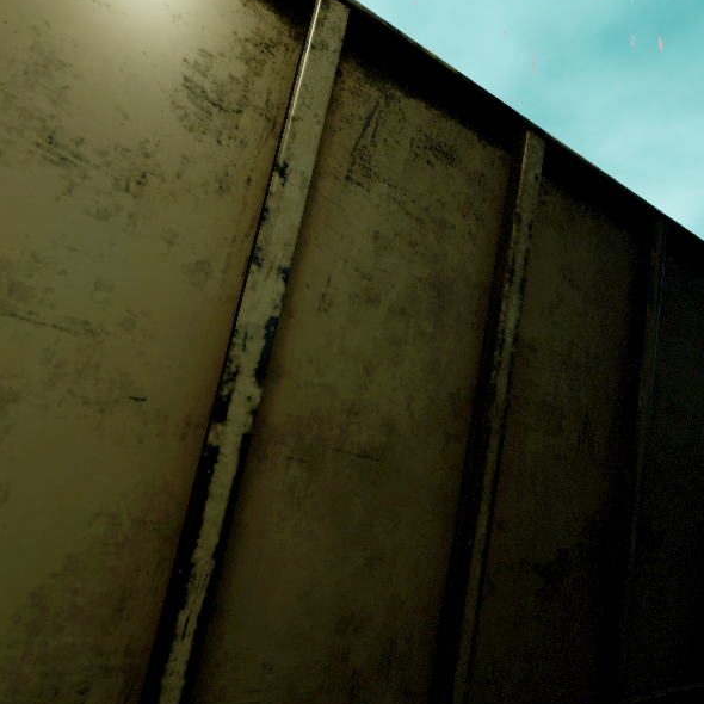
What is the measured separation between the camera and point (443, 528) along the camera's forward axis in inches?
67.5

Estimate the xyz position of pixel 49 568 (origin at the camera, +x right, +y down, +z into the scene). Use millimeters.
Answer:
(-874, 625, 1083)

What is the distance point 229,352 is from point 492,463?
1.25m

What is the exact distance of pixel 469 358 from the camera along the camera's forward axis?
182cm

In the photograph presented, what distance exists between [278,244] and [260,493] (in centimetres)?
89

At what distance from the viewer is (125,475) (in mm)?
1177

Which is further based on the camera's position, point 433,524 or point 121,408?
point 433,524

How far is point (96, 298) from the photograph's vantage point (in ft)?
3.79

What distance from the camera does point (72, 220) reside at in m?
1.14

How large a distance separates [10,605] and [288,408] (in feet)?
3.10

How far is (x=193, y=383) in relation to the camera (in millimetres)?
1274

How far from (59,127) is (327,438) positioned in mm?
1340

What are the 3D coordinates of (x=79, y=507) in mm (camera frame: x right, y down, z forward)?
(-814, 464, 1120)

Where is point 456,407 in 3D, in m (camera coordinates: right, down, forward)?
(0.48, 0.25, 1.77)

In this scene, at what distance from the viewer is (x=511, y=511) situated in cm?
190

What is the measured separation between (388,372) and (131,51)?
4.72 feet

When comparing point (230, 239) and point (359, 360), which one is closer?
point (230, 239)

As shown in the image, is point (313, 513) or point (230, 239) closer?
point (230, 239)

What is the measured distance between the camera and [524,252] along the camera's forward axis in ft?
6.22

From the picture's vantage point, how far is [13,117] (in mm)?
1080

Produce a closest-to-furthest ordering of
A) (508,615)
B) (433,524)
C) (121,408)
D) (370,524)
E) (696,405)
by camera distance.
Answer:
(121,408) < (370,524) < (433,524) < (508,615) < (696,405)

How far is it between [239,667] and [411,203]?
1.90 metres

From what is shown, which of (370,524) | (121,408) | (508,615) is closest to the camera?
(121,408)
